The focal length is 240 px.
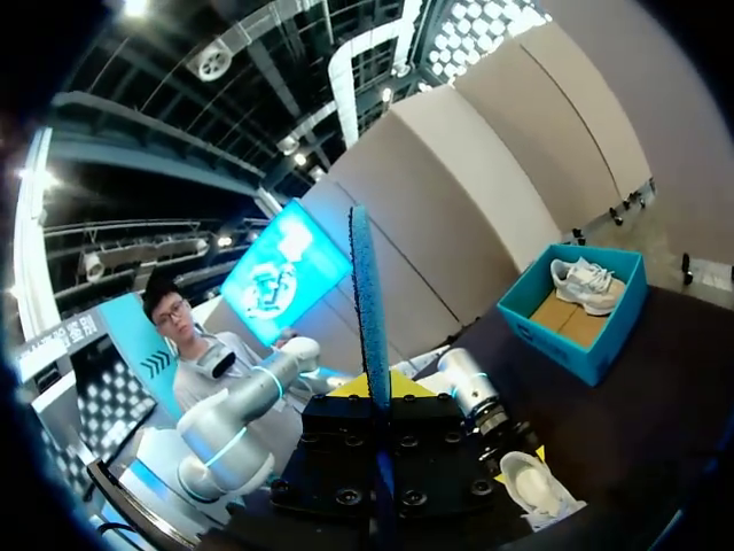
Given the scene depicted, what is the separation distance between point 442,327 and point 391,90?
6.36 m

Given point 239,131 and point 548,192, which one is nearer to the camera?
point 548,192

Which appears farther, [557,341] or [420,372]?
[420,372]

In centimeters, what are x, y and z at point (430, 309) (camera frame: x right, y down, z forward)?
(41.2, 23.2, 206.3)

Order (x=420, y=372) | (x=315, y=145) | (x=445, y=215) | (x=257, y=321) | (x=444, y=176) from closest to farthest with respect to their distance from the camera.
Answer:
(x=420, y=372)
(x=444, y=176)
(x=445, y=215)
(x=257, y=321)
(x=315, y=145)

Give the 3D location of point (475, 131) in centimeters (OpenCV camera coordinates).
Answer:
(73.2, -119.9, 154.9)

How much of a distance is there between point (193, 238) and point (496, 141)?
7.22 m

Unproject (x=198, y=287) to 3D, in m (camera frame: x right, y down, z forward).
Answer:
(-5.625, 0.153, 5.826)

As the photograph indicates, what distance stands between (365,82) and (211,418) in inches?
289.24

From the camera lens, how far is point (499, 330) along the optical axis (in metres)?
0.78

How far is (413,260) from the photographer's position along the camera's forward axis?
6.276 feet

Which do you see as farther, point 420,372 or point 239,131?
point 239,131

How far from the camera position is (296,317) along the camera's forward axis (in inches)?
67.98

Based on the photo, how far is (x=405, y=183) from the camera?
5.286 feet

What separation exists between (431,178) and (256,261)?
1396 mm

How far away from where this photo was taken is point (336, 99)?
14.415 feet

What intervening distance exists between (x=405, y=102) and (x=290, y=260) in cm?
139.2

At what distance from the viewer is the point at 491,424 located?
383mm

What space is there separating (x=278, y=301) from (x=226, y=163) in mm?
5580

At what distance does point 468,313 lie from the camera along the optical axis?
2.04 metres

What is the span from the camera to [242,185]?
543.5cm

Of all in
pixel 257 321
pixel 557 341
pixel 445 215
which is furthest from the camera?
pixel 257 321

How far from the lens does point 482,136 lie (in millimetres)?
1570
